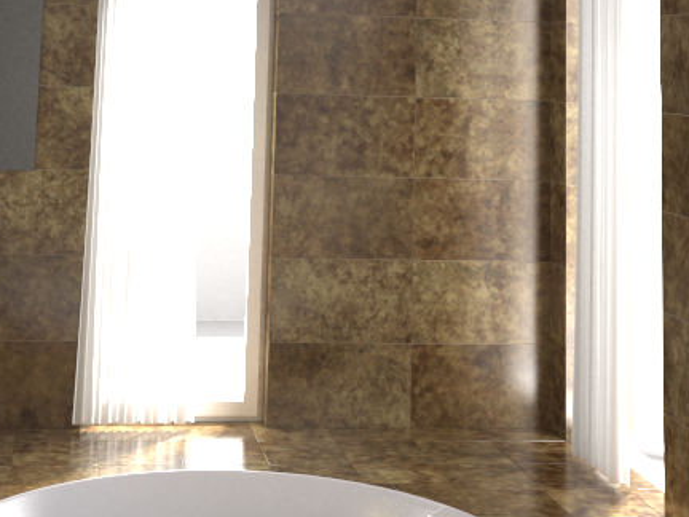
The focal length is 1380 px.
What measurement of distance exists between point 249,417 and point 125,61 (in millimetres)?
1657

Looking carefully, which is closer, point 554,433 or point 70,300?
point 70,300

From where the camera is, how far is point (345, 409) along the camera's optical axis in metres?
6.45

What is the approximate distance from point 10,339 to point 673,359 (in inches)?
107

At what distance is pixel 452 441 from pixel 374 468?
0.57 meters

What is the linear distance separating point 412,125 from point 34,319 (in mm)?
1850

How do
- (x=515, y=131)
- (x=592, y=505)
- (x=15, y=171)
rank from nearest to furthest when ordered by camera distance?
1. (x=592, y=505)
2. (x=15, y=171)
3. (x=515, y=131)

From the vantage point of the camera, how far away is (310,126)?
6249 millimetres

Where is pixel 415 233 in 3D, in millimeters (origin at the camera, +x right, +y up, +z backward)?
(316, 116, -6405)

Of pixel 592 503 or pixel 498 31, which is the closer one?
pixel 592 503

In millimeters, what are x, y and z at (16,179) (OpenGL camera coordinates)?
(-1411, 322, -6032)

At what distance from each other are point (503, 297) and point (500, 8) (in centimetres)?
128

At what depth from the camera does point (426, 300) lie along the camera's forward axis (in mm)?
6457

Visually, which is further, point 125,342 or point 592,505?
point 125,342

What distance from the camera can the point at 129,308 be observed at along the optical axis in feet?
20.3

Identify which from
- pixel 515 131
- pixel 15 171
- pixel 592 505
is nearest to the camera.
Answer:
pixel 592 505

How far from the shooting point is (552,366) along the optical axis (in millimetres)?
6574

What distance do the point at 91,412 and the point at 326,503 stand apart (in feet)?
5.26

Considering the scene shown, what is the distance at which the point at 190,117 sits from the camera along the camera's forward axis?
6.10 m

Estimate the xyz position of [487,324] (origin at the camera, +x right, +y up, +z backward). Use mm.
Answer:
(630, -270, -6526)

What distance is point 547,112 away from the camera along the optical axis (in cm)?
645

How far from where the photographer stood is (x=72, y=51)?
6.00 m

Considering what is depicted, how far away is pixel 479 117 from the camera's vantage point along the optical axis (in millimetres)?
6393
